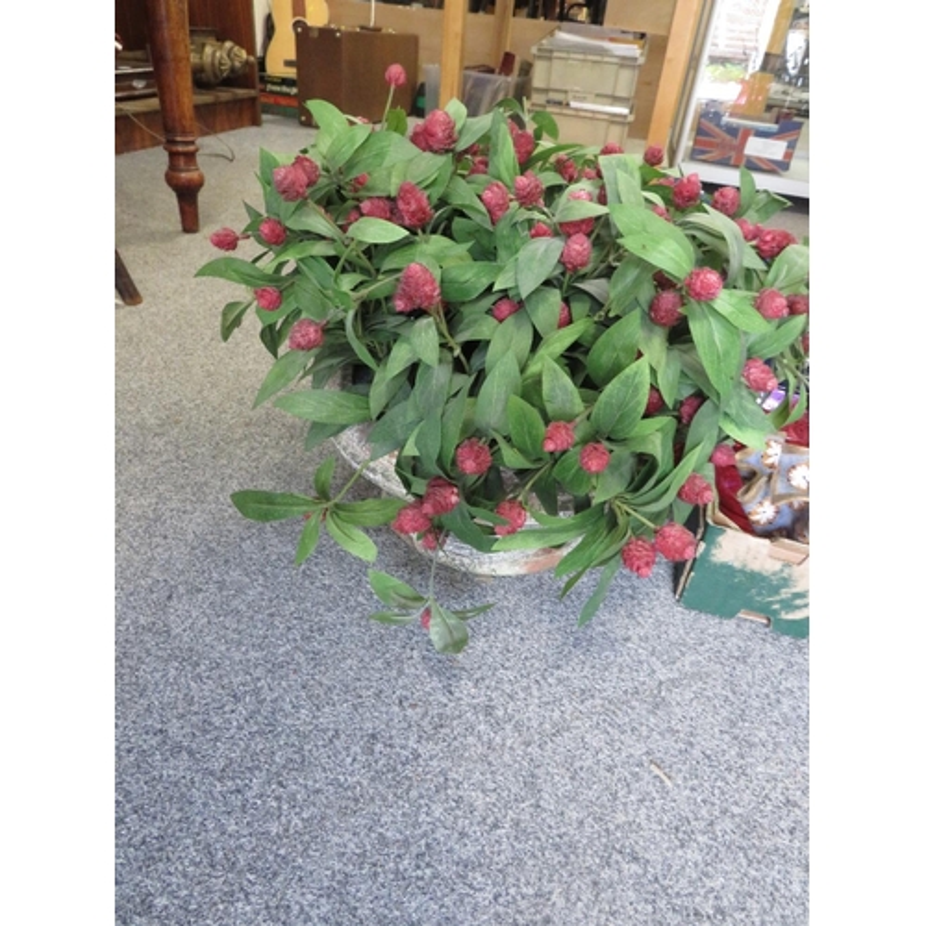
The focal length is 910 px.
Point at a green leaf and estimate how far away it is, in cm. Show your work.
Location: (326, 406)
Opposite edges: (275, 402), (369, 410)
Span in the image = √((369 - 275)² + (410 - 402)²) = 94 px
True span ≈ 11.2 cm
Distance = focal length × true span / span in the image = 910 × 11.2 / 94 = 108.4 cm
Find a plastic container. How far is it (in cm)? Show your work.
Location: (584, 75)
Opposite edges: (534, 75), (638, 75)
Span in the image = 638 - 534 = 104 px
True span ≈ 32.0 cm
Distance = focal length × true span / span in the image = 910 × 32.0 / 104 = 280.0 cm
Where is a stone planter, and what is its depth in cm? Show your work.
Location: (452, 547)
Opposite edges: (332, 441), (526, 575)
Span in the image = √((526 - 332)² + (575 - 441)²) = 236 px
True span ≈ 31.2 cm
Distance = focal length × true span / span in the image = 910 × 31.2 / 236 = 120.3 cm
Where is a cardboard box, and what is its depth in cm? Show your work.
Location: (747, 576)
Opposite edges: (699, 554), (808, 604)
Span in the image = √((808 - 699)² + (604 - 554)²) = 120 px
True span ≈ 17.1 cm
Distance = focal length × true span / span in the image = 910 × 17.1 / 120 = 129.7 cm
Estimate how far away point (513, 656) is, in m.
1.258
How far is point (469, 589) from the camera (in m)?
1.333
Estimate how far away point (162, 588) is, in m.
1.306
